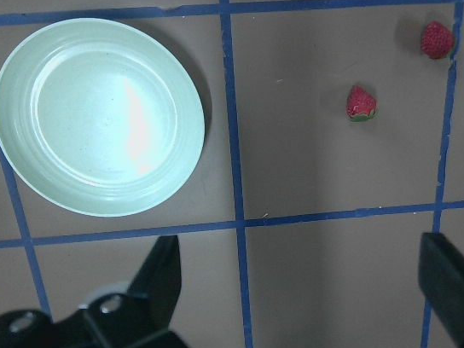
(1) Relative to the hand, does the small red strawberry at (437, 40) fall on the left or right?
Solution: right
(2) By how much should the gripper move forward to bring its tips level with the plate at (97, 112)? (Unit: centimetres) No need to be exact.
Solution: 25 cm
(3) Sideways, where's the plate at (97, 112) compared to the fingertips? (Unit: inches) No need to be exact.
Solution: 8 in to the left
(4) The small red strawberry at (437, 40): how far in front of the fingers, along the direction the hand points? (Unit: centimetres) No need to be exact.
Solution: 26 cm
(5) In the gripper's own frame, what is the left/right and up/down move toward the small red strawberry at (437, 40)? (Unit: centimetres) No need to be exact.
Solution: 15 cm to the right, 9 cm up
